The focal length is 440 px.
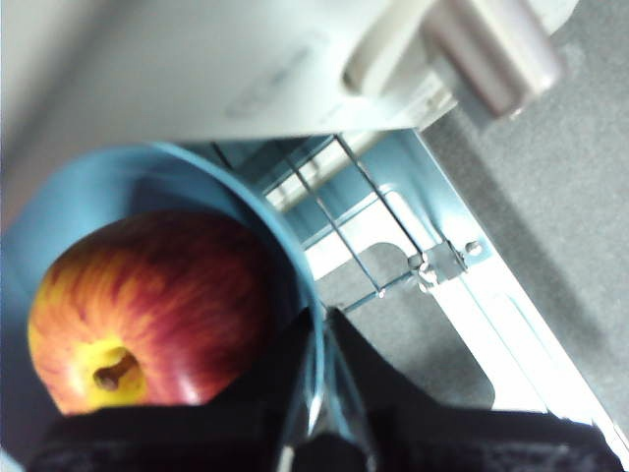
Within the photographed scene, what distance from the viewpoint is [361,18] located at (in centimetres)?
5.0

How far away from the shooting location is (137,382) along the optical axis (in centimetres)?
11.9

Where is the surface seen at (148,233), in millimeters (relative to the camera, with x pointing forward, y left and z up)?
(123, 48, 0)

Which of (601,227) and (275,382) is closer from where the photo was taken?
(275,382)

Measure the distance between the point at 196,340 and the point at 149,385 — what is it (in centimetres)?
1.7

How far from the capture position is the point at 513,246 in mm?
219

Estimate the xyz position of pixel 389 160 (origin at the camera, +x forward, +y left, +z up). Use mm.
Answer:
(193, -29, 32)

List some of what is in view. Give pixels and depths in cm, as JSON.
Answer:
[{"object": "bowl", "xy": [211, 191], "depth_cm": 13.9}]

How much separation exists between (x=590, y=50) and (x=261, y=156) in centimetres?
14.9

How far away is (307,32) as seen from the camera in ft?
0.15

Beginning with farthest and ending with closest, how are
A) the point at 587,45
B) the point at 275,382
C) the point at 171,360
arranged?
the point at 587,45, the point at 171,360, the point at 275,382

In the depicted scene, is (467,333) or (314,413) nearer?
(314,413)

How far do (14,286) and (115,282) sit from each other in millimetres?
63

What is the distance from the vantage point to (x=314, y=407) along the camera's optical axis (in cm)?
11.5

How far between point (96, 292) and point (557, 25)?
0.583 ft

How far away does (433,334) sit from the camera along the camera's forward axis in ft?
0.80

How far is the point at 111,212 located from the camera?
0.15 meters

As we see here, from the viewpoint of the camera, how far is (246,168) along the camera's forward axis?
20.9cm
